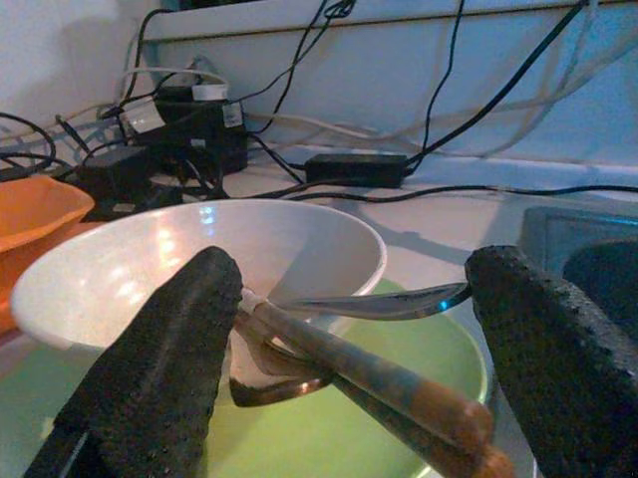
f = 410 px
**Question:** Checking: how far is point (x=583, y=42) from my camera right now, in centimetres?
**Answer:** 39.0 centimetres

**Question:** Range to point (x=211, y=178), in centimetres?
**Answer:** 54.0 centimetres

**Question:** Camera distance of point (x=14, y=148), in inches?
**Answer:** 20.9 inches

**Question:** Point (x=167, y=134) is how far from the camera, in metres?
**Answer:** 0.557 metres

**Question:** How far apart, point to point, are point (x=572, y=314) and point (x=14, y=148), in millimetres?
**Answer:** 659 millimetres

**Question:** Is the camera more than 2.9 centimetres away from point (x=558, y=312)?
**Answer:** Yes

